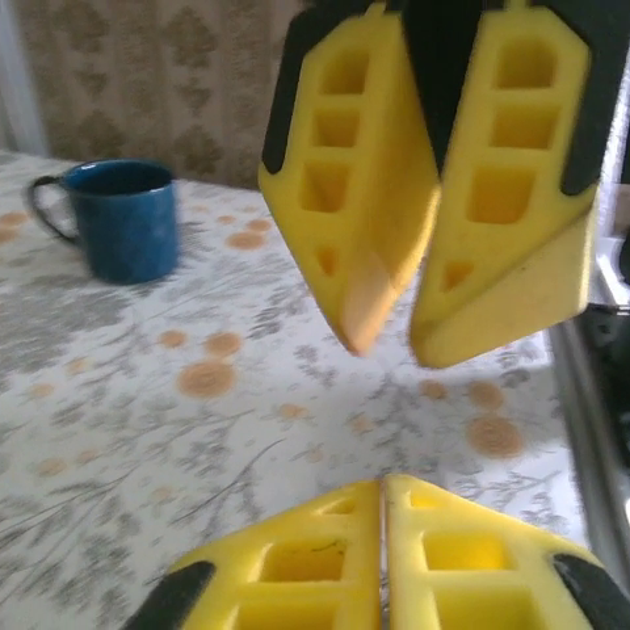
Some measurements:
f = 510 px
Q: gripper to the dark blue mug: go left or go right? Use a full sentence.
A: Relative to the gripper, the dark blue mug is on the left.
Q: How far away along the pointing direction is the dark blue mug from the gripper fingertips? Give it in cm. Roughly is fine. Use a full sentence.
A: The remaining forward travel before the fingers are even with the dark blue mug is 32cm.
